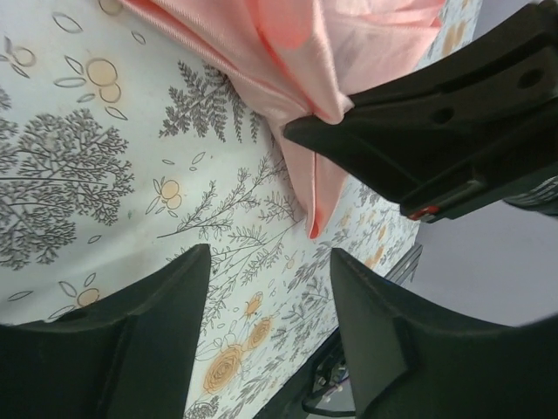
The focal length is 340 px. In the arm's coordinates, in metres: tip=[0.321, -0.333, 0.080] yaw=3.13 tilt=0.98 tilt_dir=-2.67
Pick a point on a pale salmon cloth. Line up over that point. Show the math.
Pale salmon cloth: pixel (293, 57)
Where the gripper would land: (183, 216)
Offset right in the picture: about 0.032 m
Offset up in the picture: about 0.077 m
Picture right, in the arm's axes = (cos(yaw), sin(yaw)) = (cos(3.13), sin(3.13)) = (-1.000, 0.012)
Picture up, in the arm's axes = (-sin(yaw), cos(yaw)) = (-0.012, -1.000)
Move = offset right * picture right + offset up * picture up = 0.032 * (-1.000, 0.012) + 0.077 * (-0.012, -1.000) = (-0.033, -0.077) m
New position = tip + move = (0.321, -0.333) + (-0.033, -0.077) = (0.288, -0.410) m
Length of the move = sqrt((-0.033)^2 + (-0.077)^2) = 0.084 m
Lined up already (within 0.02 m)? 0.084 >= 0.02, so no
